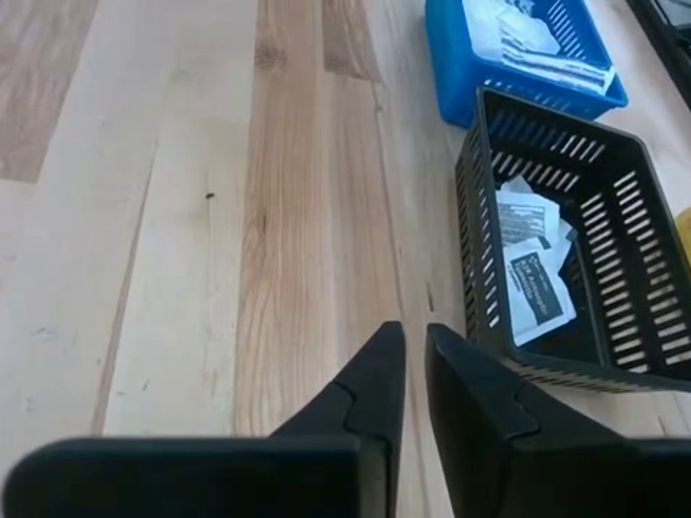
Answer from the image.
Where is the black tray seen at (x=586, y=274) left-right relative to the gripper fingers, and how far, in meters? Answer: 0.115 m right.
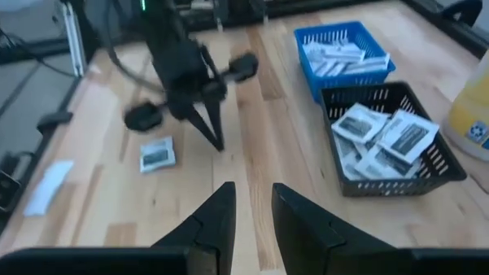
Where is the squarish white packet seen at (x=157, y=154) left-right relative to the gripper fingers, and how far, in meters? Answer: 0.116 m left.
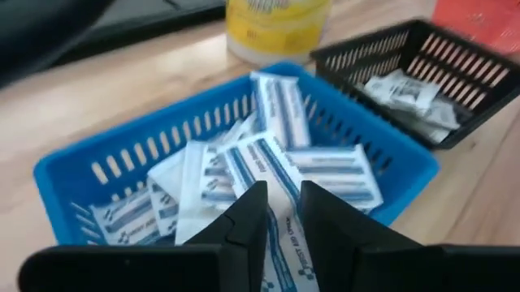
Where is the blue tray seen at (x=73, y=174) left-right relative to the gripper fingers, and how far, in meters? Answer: 0.100 m left.
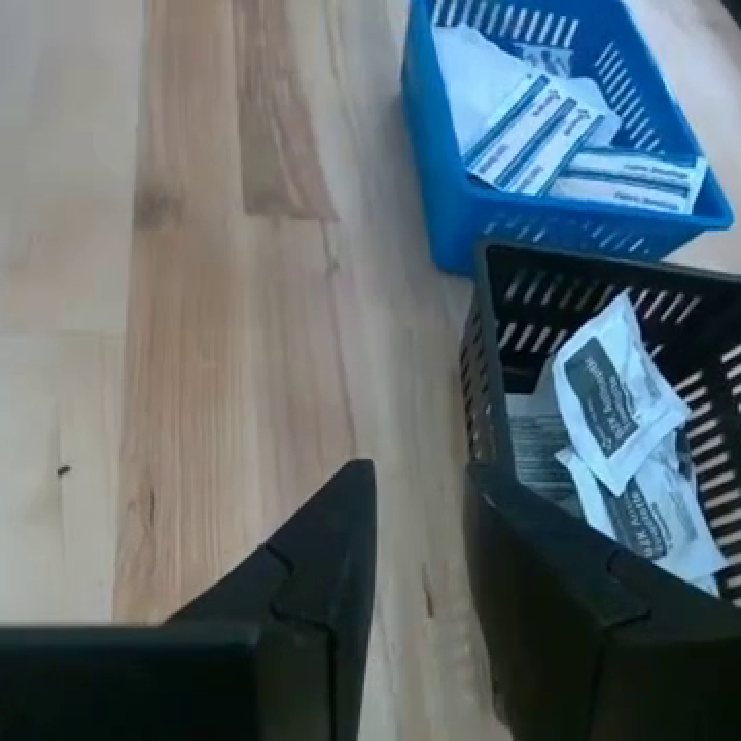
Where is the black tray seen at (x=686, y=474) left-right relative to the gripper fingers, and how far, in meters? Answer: 0.103 m right.
